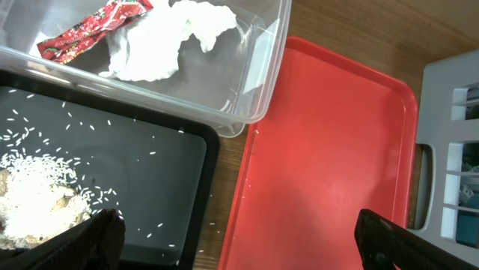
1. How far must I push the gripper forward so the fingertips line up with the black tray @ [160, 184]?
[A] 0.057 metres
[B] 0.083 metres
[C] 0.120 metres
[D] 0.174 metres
D
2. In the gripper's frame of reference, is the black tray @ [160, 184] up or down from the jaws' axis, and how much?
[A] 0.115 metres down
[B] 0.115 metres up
A
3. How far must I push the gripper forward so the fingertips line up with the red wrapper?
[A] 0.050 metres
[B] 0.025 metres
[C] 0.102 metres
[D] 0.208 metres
D
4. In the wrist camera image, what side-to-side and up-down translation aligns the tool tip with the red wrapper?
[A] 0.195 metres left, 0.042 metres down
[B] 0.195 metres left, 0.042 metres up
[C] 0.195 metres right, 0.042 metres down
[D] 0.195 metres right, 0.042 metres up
B
